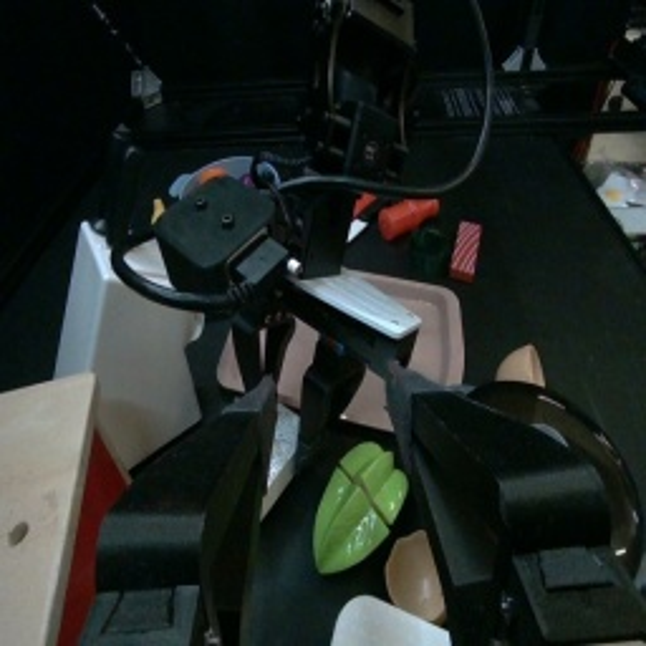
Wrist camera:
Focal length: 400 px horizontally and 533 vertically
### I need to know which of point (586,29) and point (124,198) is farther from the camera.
point (586,29)

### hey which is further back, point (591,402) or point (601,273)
point (601,273)

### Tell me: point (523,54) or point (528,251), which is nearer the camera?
point (528,251)

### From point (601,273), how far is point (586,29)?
0.577 m

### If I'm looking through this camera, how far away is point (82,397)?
0.226 m

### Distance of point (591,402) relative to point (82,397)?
0.404 m

